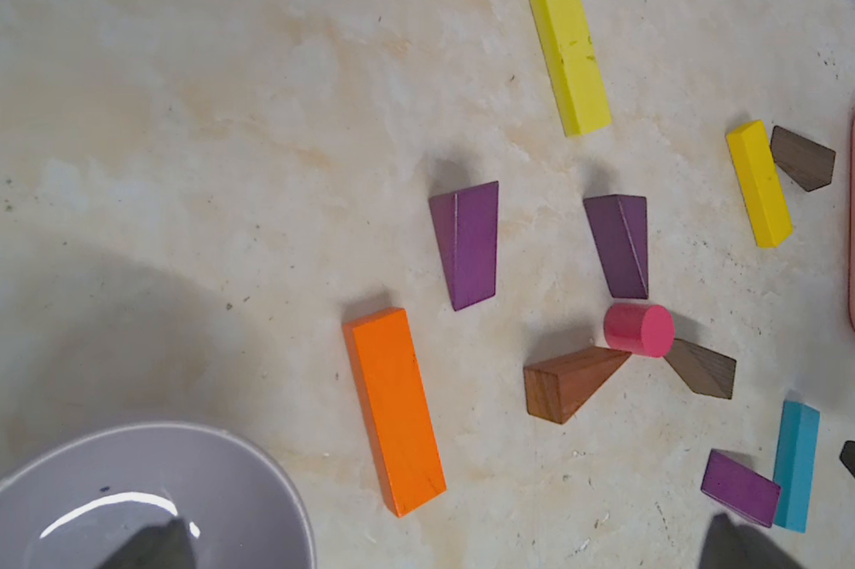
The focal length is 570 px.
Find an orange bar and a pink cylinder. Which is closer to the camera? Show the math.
Orange bar: pixel (379, 335), depth ~ 27.3 cm
Pink cylinder: pixel (635, 324), depth ~ 34.4 cm
Depths: 27.3 < 34.4
Answer: orange bar
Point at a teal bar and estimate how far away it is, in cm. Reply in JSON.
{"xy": [800, 420], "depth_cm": 44.7}
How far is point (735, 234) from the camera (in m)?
0.44
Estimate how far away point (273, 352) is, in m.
0.26
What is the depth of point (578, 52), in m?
0.35
